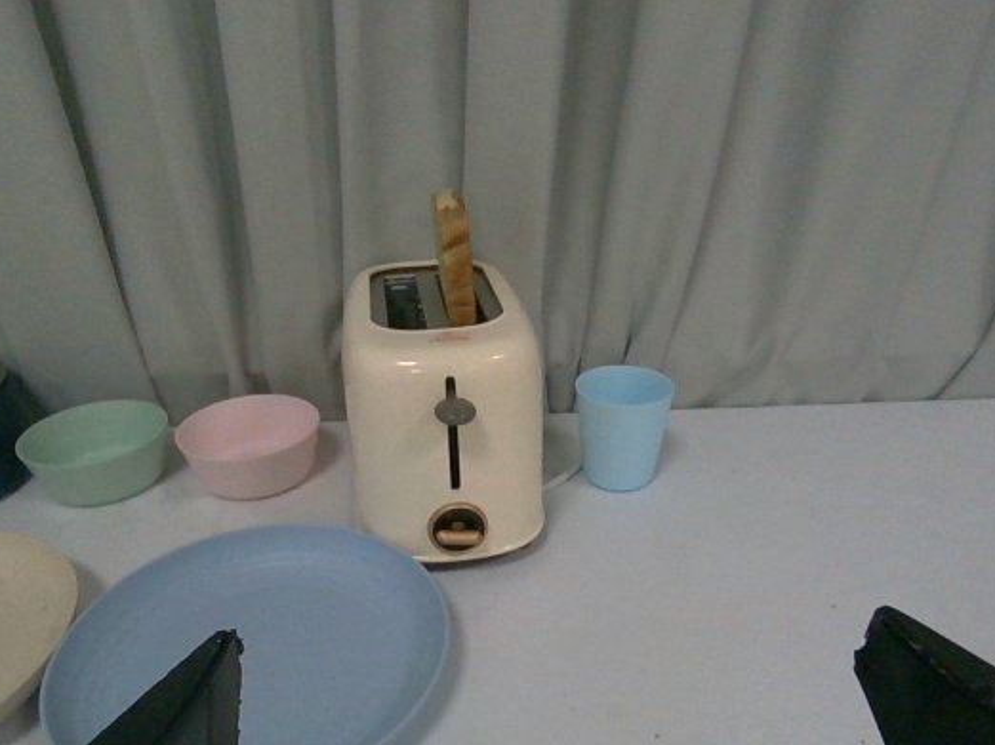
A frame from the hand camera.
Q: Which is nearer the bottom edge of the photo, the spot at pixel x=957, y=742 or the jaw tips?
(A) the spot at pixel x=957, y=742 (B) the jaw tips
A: (A) the spot at pixel x=957, y=742
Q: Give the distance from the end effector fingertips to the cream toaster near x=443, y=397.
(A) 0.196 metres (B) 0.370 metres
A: (B) 0.370 metres
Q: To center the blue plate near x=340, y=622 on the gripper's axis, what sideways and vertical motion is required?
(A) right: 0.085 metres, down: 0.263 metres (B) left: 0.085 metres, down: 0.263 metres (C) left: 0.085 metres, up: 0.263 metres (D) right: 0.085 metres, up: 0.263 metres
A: (B) left: 0.085 metres, down: 0.263 metres
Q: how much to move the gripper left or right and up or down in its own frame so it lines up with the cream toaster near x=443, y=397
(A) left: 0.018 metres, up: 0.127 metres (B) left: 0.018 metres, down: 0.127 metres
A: (B) left: 0.018 metres, down: 0.127 metres
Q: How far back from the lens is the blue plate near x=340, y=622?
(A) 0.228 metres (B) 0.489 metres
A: (B) 0.489 metres
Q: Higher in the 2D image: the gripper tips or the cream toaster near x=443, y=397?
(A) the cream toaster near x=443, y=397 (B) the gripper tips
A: (A) the cream toaster near x=443, y=397
